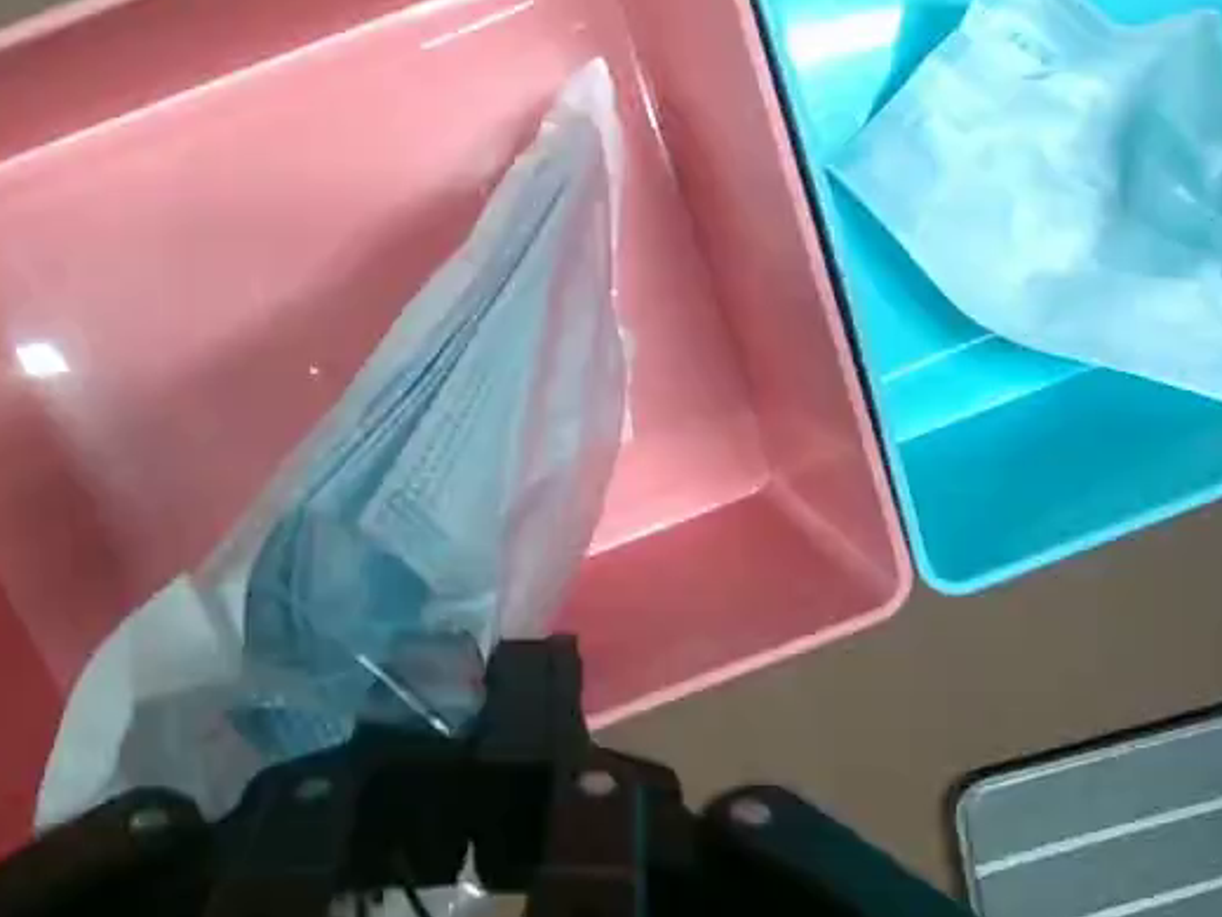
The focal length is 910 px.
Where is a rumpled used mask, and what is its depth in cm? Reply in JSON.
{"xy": [1084, 226], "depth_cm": 33.9}
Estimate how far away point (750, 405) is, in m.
0.362
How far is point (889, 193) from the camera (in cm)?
33.5
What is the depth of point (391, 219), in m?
0.334
